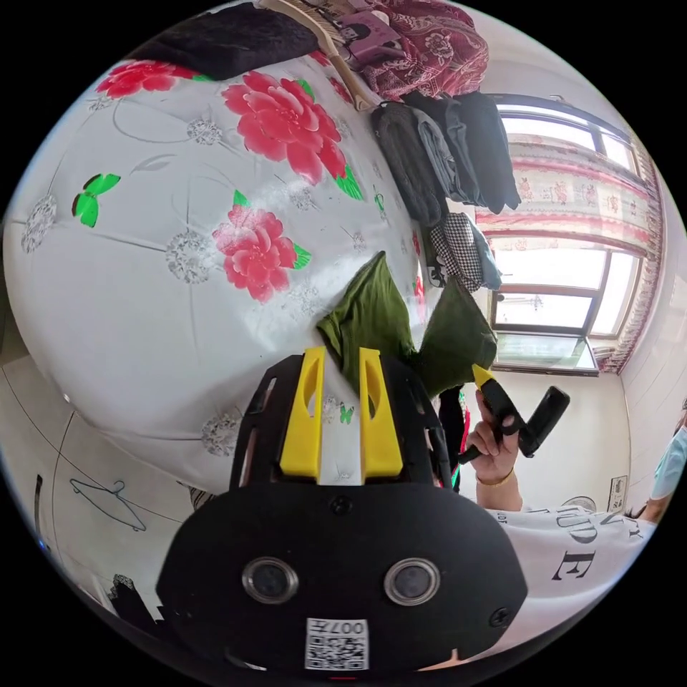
**Depth of the spot at pixel 374,196 minus depth of the spot at pixel 202,286, in mm? A rough figure will do.**
Approx. 205 millimeters.

**Out of the spot at pixel 371,227 and the spot at pixel 494,323, which is closer in?**
The spot at pixel 371,227.

**Which is the far one, the spot at pixel 447,421 or the spot at pixel 305,460?**
The spot at pixel 447,421.

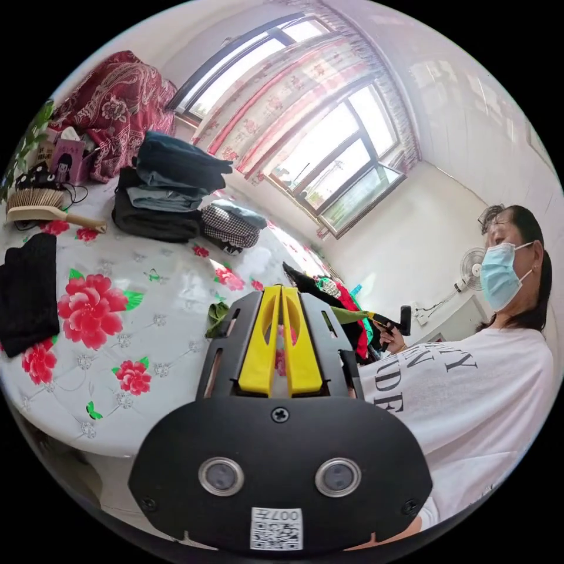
**Depth of the spot at pixel 298,200 minus depth of the spot at pixel 282,257, in mm? A rough figure will do.**
Approx. 880 millimeters.

**Which is the far one, the spot at pixel 329,297 or the spot at pixel 356,247?**
The spot at pixel 356,247.

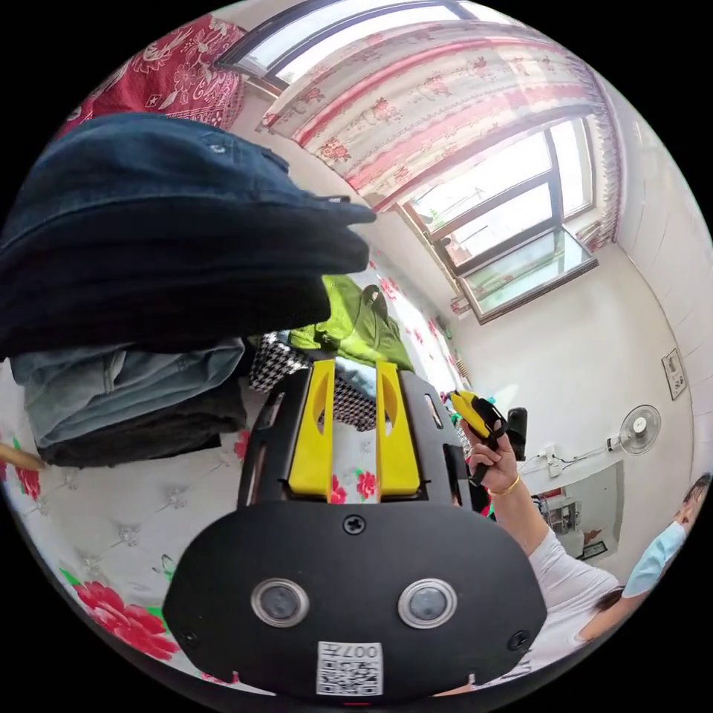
**Depth of the spot at pixel 535,366 minus depth of the spot at pixel 513,203, in mm? A rough figure will do.**
Approx. 387 millimeters.

**Which is the far one, the spot at pixel 475,361 or the spot at pixel 429,329?**
The spot at pixel 475,361.

